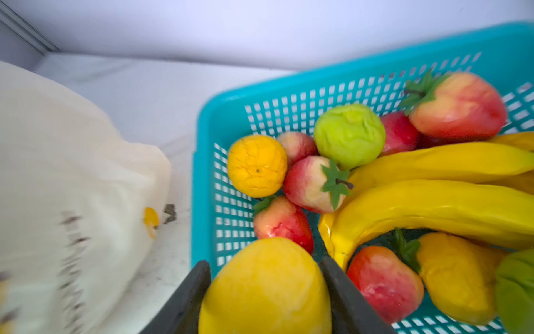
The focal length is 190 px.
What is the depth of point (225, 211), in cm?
18.9
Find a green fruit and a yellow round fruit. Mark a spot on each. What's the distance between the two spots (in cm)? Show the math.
Green fruit: pixel (349, 135), depth ≈ 18.4 cm
Yellow round fruit: pixel (267, 292), depth ≈ 6.8 cm
Offset in the image plane ≈ 10.8 cm
Depth offset = 18.4 − 6.8 = 11.6 cm
Straight-line distance = √(offset in the image plane² + depth offset²) = √(10.8² + 11.6²) = 15.8 cm
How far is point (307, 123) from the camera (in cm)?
24.0
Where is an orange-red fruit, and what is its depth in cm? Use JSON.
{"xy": [388, 283], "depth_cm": 16.4}
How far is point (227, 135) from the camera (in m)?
0.220
